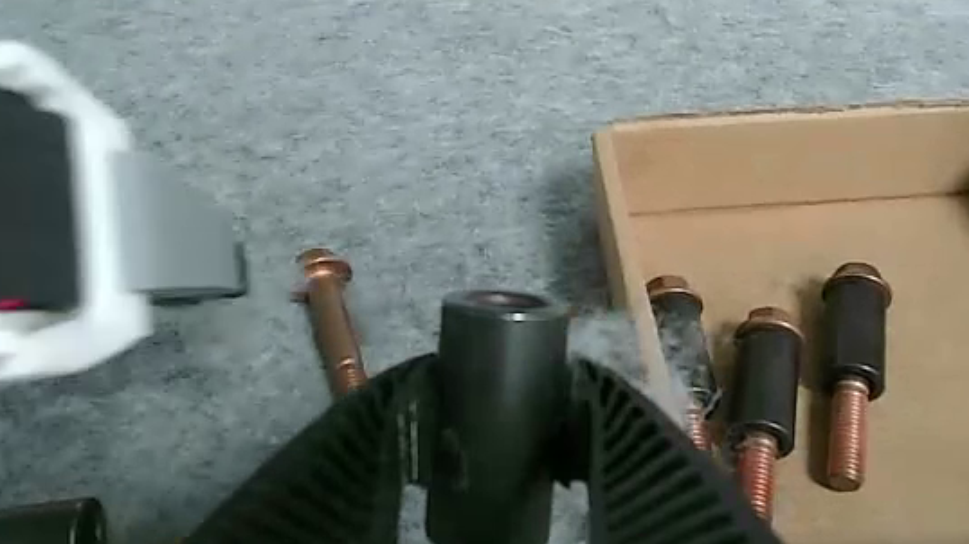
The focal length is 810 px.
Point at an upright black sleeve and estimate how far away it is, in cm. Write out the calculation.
Pixel: (492, 427)
Opposite edges: (436, 424), (562, 428)
Apparent span = √((562 − 436)² + (428 − 424)²) = 126 px
True span ≈ 1.9 cm
Distance = focal length × true span / apparent span = 810 × 1.9 / 126 = 12.2 cm
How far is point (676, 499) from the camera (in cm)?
9.4
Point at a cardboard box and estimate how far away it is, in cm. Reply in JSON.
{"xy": [791, 159], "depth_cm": 28.3}
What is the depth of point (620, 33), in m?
0.39
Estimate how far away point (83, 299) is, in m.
0.12
